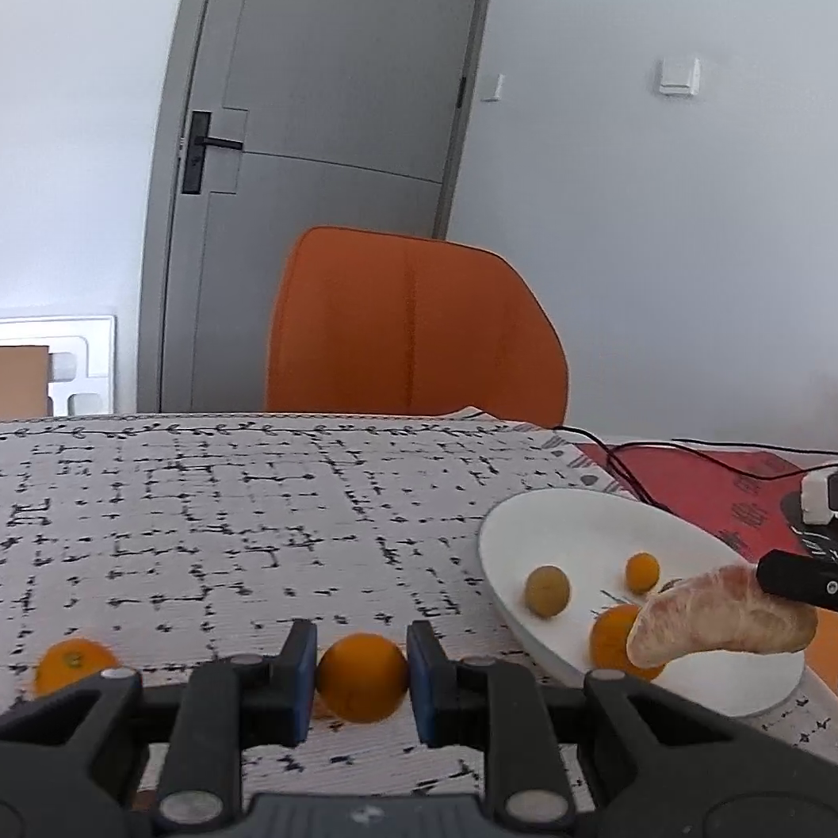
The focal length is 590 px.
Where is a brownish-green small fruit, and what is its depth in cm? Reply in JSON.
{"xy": [548, 590], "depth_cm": 29.6}
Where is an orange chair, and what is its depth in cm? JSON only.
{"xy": [411, 330], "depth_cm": 80.0}
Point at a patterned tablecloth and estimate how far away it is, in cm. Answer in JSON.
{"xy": [134, 537], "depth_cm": 30.8}
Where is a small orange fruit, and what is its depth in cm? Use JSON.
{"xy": [641, 572], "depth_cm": 33.1}
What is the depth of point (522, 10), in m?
1.165
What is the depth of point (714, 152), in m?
0.776
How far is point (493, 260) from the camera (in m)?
0.832
